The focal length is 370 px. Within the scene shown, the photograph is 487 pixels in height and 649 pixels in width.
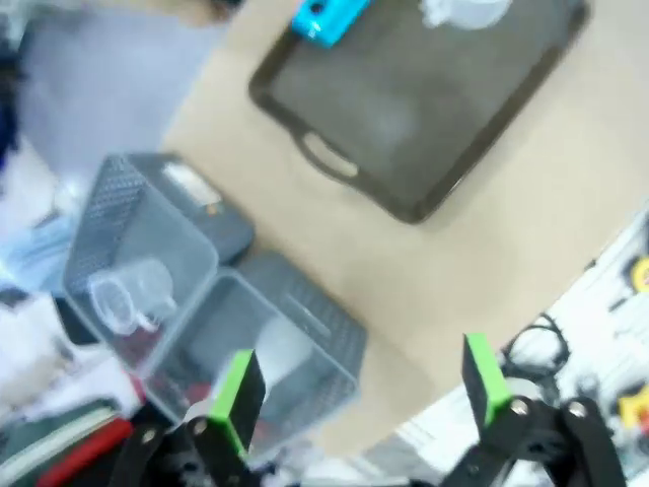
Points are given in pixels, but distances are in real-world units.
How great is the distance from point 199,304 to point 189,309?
16 mm

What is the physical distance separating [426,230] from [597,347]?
1.532 feet

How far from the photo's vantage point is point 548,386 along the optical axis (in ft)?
1.943

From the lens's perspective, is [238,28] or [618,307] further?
[618,307]

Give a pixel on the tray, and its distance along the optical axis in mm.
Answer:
[405, 122], 427 mm

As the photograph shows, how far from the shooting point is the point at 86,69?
1.570 meters

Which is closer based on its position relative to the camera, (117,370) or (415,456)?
(415,456)

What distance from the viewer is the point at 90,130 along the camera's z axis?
5.458 feet

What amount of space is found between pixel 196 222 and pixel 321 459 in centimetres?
179.0

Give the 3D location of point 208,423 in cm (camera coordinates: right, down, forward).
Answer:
(-3.5, 5.2, 9.7)

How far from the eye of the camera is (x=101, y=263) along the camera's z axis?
590mm

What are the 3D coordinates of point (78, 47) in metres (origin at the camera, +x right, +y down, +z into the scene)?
(-1.431, -1.164, 1.544)

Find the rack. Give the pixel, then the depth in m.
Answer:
[328,19], 0.361 m

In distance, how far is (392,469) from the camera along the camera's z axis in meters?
1.721

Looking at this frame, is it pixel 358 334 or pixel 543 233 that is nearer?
pixel 543 233

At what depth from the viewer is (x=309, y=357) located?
0.559 m

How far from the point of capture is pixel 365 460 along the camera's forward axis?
1752 mm

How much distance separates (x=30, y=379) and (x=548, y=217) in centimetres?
326.3

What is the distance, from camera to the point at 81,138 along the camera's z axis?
5.576 ft

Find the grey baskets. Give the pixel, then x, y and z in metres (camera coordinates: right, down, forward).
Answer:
(268,334), at (-0.092, 0.134, 0.567)
